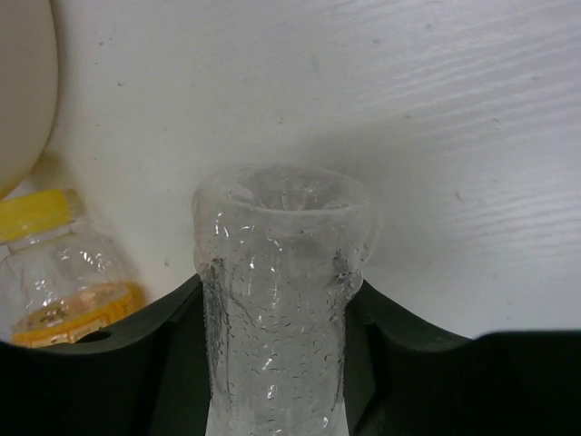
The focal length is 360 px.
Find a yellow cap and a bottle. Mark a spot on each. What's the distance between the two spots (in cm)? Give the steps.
Yellow cap: pixel (27, 215), depth ≈ 16.6 cm
Bottle: pixel (65, 290), depth ≈ 17.7 cm
Difference in the image plane ≈ 3.8 cm
Depth difference = 17.7 − 16.6 = 1.1 cm
Straight-line distance = √(difference in the image plane² + depth difference²) = √(3.8² + 1.1²) = 4.0 cm
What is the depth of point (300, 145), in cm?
14.7
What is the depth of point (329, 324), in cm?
11.5
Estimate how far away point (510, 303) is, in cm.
14.9
